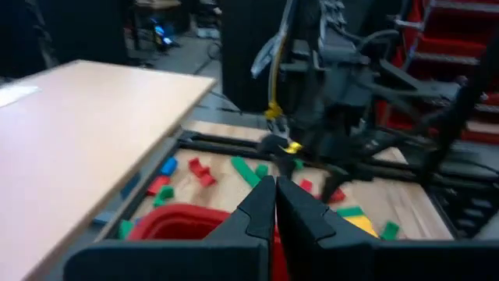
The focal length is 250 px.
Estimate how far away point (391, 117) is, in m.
2.082
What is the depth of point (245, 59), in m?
2.393
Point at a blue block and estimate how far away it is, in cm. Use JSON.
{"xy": [168, 167], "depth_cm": 66.5}
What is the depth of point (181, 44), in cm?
502.2
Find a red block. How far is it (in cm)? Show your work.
Location: (161, 180)
Edge pixels: (147, 194), (167, 176)
Size in pixels = √((167 - 147)² + (194 - 176)²) = 27 px
Actual size ≈ 6.5 cm
Depth = focal length · actual size / size in pixels = 250 · 6.5 / 27 = 60.2 cm
